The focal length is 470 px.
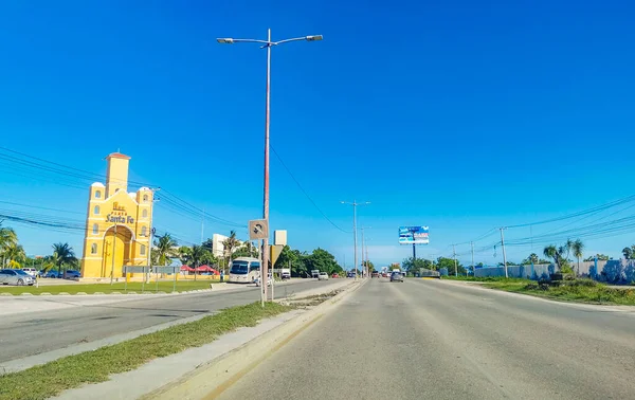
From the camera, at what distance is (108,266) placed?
70.9m

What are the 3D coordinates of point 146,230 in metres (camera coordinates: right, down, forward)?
(-25.63, 4.52, 70.75)

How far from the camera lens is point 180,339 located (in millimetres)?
10109

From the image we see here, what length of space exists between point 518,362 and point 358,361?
2859 millimetres

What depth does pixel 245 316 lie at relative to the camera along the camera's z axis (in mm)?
14398

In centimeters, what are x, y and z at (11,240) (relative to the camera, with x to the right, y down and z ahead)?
(-3793, 504, 5841)

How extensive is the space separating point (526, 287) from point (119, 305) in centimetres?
3098

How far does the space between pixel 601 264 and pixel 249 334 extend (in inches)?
2233

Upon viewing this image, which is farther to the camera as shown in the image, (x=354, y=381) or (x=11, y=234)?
(x=11, y=234)

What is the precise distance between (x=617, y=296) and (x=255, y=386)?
25.2m

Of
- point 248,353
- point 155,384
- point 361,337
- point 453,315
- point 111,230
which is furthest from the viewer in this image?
point 111,230

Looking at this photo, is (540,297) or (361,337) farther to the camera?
(540,297)

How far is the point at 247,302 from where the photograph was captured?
26.2 m

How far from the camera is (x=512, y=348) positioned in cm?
994

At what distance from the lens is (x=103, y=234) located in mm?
68188

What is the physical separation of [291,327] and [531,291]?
2693 cm

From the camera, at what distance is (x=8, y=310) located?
21.7 m

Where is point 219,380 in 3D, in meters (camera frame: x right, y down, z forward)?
(-1.50, 2.76, 7.22)

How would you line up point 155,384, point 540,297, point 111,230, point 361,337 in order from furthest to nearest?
point 111,230 → point 540,297 → point 361,337 → point 155,384

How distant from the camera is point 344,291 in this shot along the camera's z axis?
35250 millimetres

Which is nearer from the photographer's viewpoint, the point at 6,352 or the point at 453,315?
the point at 6,352

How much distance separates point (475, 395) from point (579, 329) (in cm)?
865

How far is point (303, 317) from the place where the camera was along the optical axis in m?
15.9
